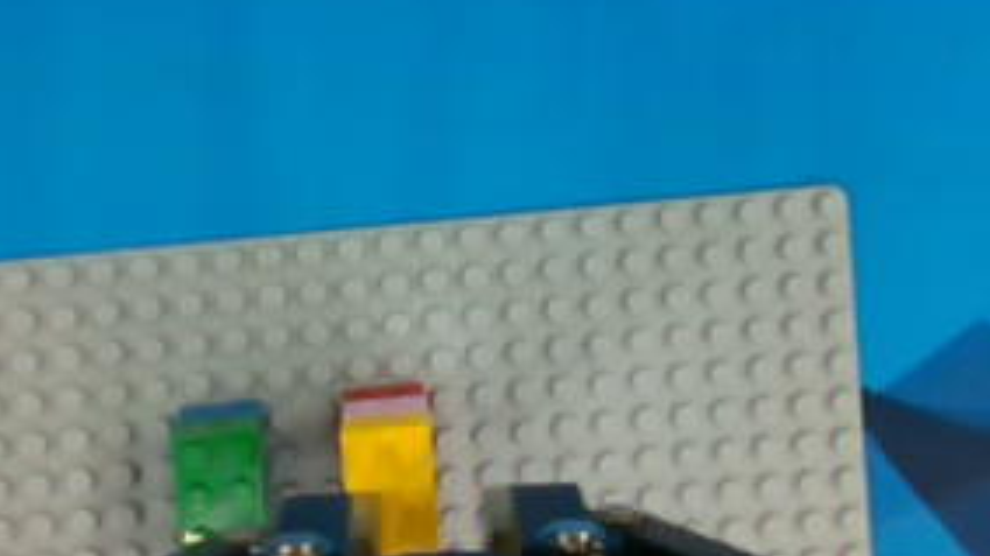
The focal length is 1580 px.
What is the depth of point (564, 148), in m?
0.312
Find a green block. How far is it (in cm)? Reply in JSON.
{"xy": [215, 438], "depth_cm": 29.2}
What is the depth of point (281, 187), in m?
0.307
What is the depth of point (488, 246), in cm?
31.0
